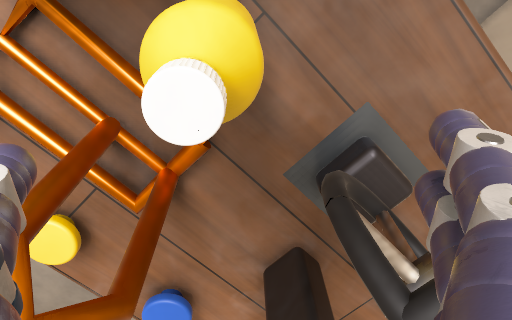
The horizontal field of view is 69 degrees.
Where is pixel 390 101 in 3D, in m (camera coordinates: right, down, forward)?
(0.128, -0.055, 0.352)

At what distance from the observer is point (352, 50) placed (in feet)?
1.083

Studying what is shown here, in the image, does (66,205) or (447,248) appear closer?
(447,248)

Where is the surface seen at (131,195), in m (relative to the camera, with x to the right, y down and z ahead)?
(-0.125, 0.036, 0.372)

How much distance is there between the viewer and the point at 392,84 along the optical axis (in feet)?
1.131

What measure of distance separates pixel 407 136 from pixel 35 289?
163.8 cm

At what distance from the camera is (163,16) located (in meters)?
0.190

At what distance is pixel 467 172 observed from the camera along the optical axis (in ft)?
0.296

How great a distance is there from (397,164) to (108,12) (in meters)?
0.306

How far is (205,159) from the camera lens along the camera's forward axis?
37.2 cm

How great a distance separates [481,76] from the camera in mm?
344

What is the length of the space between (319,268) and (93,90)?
29.5 centimetres

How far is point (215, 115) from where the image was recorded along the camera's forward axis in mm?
143

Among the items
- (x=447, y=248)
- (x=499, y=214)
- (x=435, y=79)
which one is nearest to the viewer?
(x=499, y=214)

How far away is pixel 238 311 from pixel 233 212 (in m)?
0.148

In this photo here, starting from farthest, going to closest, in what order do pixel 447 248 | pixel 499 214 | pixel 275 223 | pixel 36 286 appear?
pixel 36 286, pixel 275 223, pixel 447 248, pixel 499 214

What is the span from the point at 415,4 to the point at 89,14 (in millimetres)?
275

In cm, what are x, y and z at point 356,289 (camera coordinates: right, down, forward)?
(12.3, 15.9, 45.5)

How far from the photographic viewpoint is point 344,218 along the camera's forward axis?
0.630 ft

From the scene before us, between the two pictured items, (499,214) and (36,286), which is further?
(36,286)

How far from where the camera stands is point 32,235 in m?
0.198

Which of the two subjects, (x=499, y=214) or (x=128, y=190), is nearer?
(x=499, y=214)

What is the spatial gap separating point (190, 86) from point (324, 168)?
0.251 m
